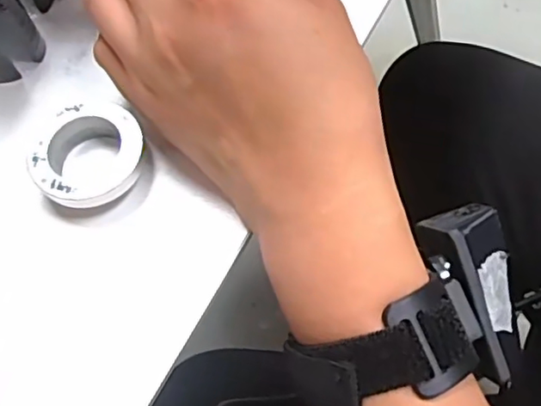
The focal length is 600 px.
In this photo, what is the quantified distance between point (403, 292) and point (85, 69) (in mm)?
192

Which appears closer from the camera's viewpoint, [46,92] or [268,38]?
[268,38]

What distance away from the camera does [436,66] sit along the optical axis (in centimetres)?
55.1

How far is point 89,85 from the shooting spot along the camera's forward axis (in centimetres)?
29.7

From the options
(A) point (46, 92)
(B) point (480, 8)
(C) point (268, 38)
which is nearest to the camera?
(C) point (268, 38)

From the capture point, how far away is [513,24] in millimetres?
1192

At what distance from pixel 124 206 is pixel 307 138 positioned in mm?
98

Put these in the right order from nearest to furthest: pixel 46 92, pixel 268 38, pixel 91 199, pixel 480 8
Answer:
pixel 268 38, pixel 91 199, pixel 46 92, pixel 480 8

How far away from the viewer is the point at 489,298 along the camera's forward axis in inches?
9.66

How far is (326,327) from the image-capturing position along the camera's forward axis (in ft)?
0.697

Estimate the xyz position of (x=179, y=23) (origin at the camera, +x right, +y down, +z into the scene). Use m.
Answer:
(-0.032, -0.063, 0.211)

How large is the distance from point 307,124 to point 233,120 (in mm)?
28

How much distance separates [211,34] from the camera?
8.21 inches

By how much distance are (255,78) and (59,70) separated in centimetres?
13.6

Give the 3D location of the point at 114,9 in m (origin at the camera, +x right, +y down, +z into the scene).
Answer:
(-0.063, -0.078, 0.241)

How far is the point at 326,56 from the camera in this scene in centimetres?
21.4

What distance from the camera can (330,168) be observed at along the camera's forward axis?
0.210 metres

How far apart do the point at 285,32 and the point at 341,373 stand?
0.392ft

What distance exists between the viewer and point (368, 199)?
21.2cm

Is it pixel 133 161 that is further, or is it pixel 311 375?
pixel 133 161

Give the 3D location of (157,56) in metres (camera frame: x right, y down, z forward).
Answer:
(-0.042, -0.055, 0.223)

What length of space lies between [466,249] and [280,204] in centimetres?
7.9

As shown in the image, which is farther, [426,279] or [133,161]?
[133,161]
